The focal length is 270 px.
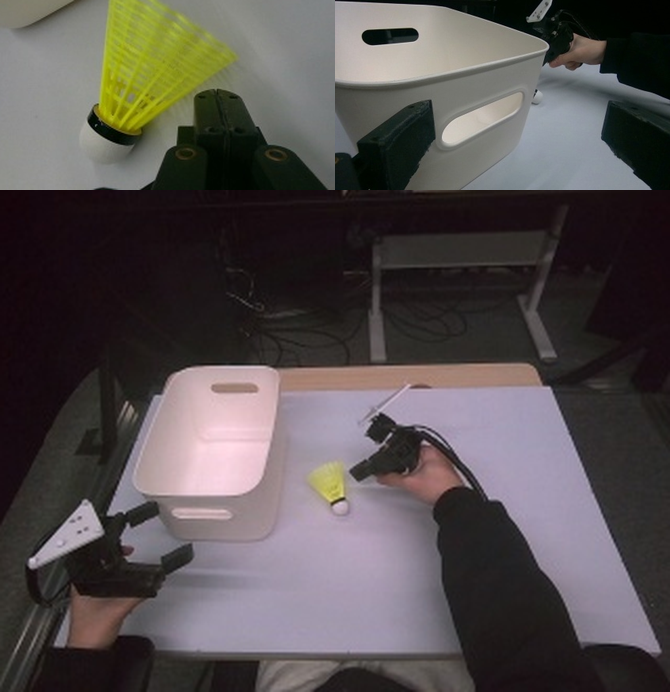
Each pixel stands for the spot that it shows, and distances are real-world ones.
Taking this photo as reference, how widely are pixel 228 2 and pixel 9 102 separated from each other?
0.509 feet

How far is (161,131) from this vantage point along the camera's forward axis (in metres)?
0.141

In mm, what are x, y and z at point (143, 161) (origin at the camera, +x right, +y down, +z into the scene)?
(-12, 34, 138)

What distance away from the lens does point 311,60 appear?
0.127m

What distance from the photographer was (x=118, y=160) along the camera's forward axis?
0.139 m

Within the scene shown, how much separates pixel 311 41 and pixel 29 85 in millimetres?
174

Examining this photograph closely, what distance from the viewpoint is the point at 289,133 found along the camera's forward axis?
119 millimetres

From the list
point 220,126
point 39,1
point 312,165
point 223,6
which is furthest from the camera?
point 39,1

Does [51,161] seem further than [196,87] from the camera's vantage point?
Yes

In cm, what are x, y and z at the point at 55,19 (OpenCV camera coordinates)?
(-8.0, -5.5, 19.6)

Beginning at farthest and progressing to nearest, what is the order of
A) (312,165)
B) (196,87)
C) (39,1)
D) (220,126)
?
1. (39,1)
2. (196,87)
3. (312,165)
4. (220,126)

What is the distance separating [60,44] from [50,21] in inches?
0.96

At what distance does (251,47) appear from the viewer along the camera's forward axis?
0.140 metres

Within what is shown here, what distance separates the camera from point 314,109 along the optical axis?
0.119 meters

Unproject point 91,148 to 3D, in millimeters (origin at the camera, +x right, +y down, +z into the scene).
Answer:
(-37, 26, 134)

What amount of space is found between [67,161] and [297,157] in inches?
4.96

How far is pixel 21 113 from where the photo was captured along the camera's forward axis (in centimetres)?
17.6

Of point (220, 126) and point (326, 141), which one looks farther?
point (326, 141)

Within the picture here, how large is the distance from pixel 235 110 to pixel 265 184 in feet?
0.104

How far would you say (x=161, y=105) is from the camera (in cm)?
14.0

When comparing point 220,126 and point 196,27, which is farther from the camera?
point 196,27

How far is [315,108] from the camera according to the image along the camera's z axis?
0.391 ft

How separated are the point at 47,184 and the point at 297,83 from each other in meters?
0.144
